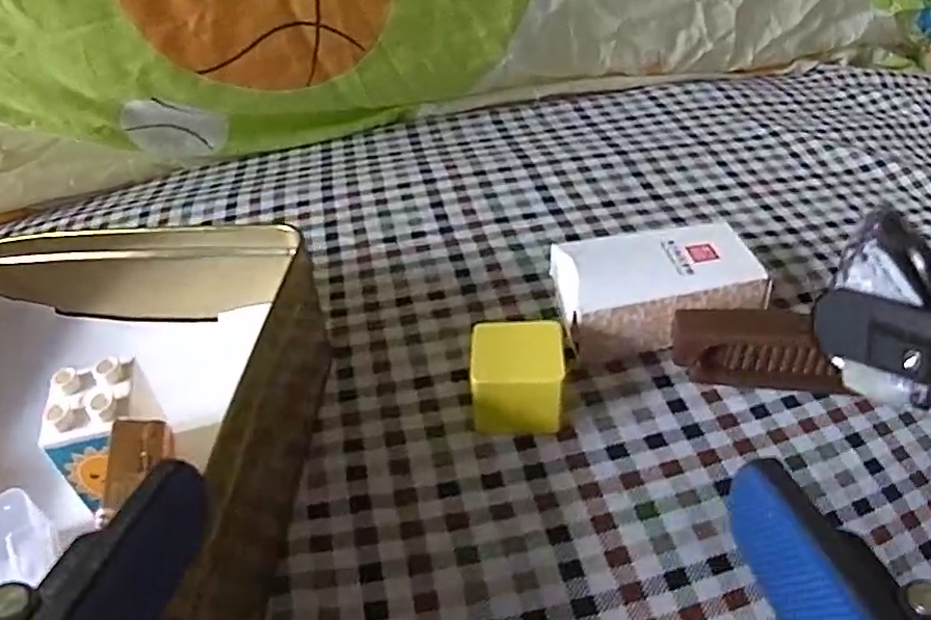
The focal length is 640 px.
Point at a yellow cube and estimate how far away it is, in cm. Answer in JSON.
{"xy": [519, 376], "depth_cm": 19.4}
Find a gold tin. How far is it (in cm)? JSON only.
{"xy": [267, 405], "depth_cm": 17.1}
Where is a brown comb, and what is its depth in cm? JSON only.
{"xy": [761, 353], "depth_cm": 20.3}
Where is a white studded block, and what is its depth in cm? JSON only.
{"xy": [96, 415], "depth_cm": 15.6}
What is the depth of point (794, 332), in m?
0.197
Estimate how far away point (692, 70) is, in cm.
43.2
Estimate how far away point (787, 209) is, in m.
0.305
